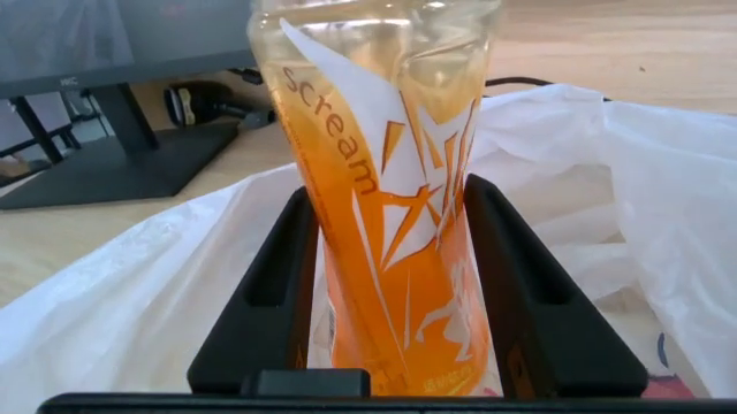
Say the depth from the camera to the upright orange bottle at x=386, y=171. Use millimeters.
Around 97 mm
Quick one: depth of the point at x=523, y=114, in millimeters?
Around 197 mm
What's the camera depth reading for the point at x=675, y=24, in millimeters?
Around 325 mm
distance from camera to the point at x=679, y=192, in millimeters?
Around 134 mm
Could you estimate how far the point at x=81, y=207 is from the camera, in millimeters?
Around 392 mm
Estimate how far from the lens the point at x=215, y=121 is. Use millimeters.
Around 548 mm
